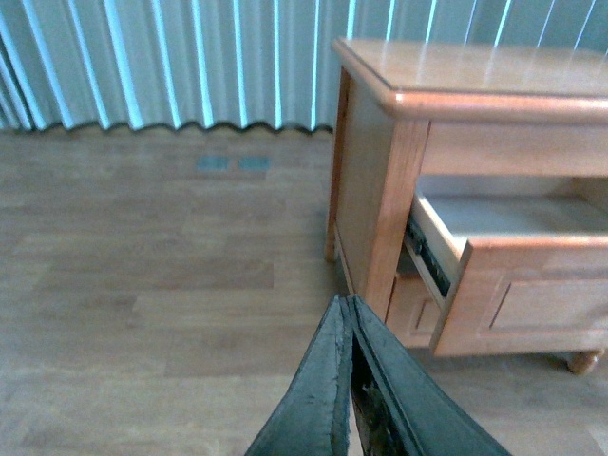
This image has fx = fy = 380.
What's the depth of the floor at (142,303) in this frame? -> 33.0 inches
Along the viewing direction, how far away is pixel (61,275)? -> 36.0 inches
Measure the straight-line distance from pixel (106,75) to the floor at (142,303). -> 48.7 inches
